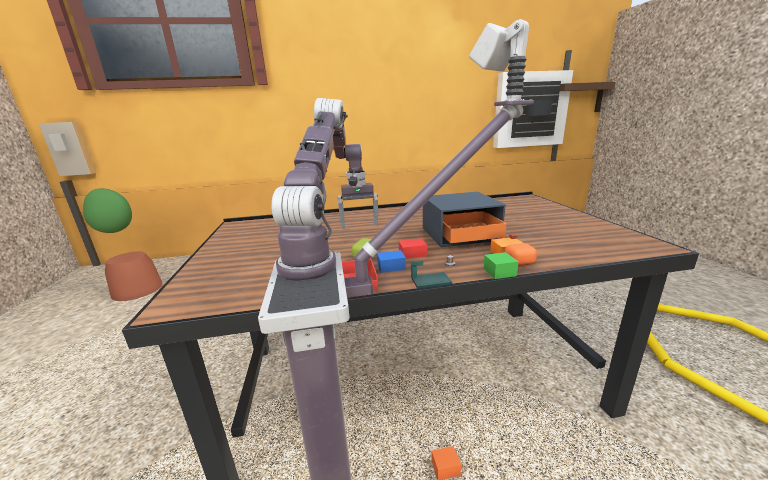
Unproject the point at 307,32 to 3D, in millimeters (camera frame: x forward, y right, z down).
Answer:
(2964, -699, -1895)

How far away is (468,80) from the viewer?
336.7 cm

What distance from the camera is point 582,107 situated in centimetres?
369.7

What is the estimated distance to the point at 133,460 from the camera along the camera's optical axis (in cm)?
134.3

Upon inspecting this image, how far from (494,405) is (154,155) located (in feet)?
11.453

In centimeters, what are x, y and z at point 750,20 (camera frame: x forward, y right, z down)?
(239.5, 270.5, -162.0)

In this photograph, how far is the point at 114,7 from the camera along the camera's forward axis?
262.9 centimetres

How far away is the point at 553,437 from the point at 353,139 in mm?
2923

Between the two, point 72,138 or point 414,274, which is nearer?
point 414,274

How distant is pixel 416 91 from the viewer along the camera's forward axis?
3311 millimetres

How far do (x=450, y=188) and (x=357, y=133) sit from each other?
1.204m

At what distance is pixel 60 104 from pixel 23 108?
0.941 feet

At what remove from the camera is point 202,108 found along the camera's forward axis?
302.0 cm

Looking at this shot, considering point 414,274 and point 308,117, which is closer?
point 414,274

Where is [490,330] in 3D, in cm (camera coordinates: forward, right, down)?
(203.9, 66.9, 56.8)

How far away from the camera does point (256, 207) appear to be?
337.9 centimetres

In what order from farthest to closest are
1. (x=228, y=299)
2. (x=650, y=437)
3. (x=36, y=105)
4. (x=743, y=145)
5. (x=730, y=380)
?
(x=36, y=105)
(x=743, y=145)
(x=730, y=380)
(x=650, y=437)
(x=228, y=299)

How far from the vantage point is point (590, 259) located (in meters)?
1.107

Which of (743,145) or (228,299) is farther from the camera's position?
(743,145)

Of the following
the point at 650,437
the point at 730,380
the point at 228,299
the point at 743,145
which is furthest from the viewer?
the point at 743,145

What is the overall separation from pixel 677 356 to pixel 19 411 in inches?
134.05

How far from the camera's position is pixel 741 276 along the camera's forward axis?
2530 mm

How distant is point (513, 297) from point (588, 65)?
310.9cm
